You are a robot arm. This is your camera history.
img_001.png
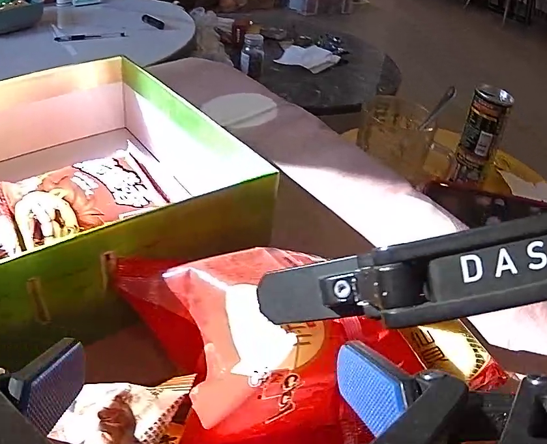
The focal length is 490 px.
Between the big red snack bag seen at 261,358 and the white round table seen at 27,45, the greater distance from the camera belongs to the white round table.
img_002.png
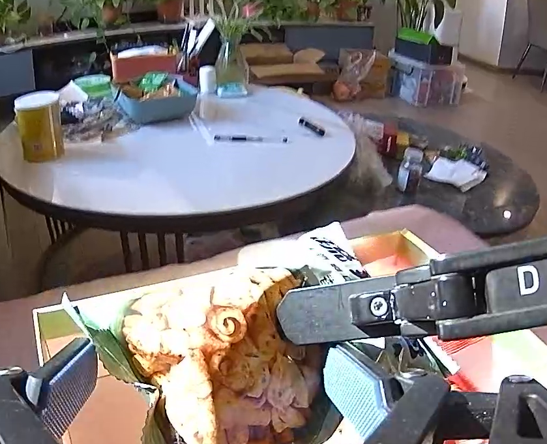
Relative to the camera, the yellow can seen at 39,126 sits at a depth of seven hundred seventy-nine millimetres.
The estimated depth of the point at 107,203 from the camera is six hundred ninety-six millimetres.
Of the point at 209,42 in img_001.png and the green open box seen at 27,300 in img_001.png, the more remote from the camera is the point at 209,42 in img_001.png.
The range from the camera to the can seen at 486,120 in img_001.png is five hundred fifteen millimetres.
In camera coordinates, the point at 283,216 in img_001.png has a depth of three hundred twenty-one millimetres.
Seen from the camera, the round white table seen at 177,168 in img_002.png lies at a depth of eight hundred nine millimetres.
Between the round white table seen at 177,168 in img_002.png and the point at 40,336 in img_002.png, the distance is five hundred ninety-two millimetres.
